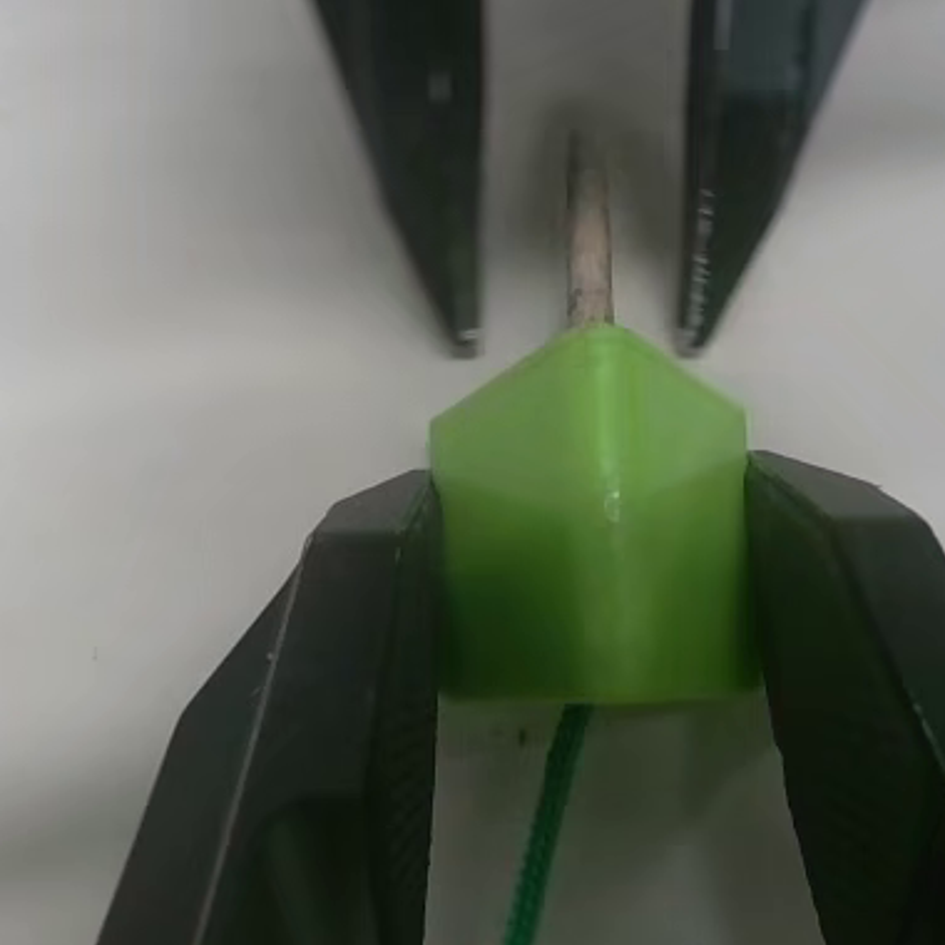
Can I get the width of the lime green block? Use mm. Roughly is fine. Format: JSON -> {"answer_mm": 28}
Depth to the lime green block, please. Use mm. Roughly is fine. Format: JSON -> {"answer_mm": 79}
